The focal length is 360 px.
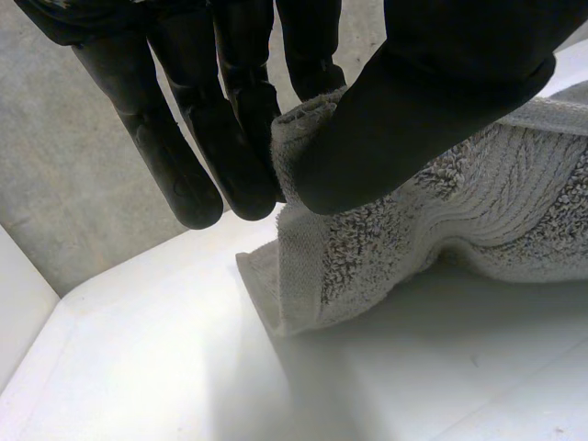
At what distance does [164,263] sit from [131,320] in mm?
133

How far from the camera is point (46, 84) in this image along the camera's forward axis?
537mm

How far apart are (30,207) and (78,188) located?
7.8 centimetres

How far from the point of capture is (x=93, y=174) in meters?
0.592

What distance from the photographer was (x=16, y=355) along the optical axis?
458 mm

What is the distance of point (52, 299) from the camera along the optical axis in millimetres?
587

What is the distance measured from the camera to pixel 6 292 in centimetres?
50.5

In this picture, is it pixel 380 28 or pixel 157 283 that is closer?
pixel 157 283

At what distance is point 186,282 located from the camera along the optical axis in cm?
50.1

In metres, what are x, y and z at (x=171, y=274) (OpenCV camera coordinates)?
(-0.185, 0.076, 0.540)

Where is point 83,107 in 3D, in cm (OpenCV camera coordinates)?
(-33.1, -18.1, 55.9)

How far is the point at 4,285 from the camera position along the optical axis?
506mm

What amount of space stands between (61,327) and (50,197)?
21.6cm

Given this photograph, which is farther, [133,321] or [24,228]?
[24,228]

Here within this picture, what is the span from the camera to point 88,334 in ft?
1.502

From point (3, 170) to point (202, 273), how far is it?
359 millimetres

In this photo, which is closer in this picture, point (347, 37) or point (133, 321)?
point (133, 321)

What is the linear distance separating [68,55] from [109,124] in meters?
0.109

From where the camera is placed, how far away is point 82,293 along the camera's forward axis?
22.97 inches

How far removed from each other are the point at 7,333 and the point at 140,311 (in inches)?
6.84

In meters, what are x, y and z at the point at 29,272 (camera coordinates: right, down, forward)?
(-0.427, 0.079, 0.575)
